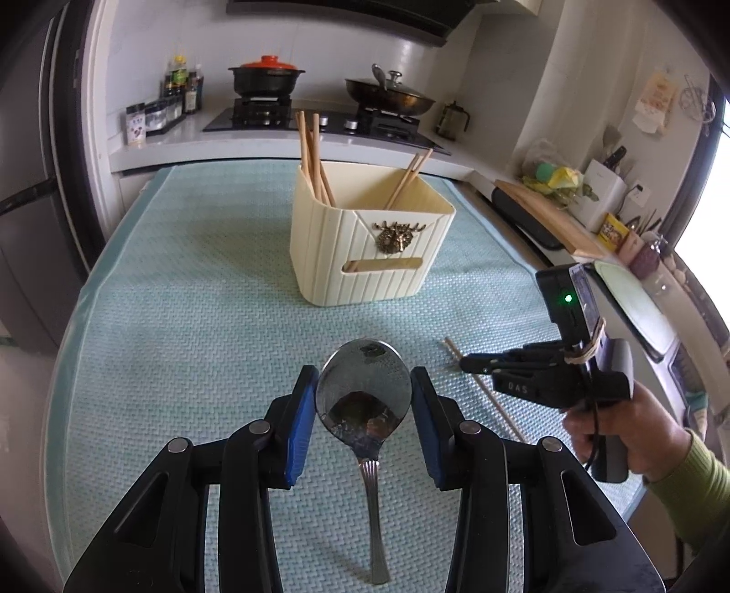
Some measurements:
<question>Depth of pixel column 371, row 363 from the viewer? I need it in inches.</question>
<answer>4.5</answer>
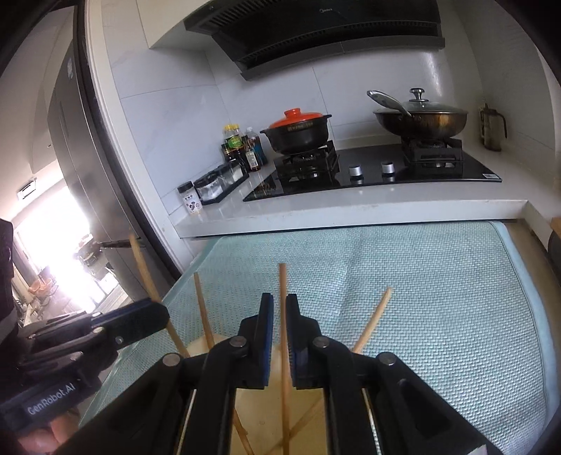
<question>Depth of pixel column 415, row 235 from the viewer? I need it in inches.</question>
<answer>14.1</answer>
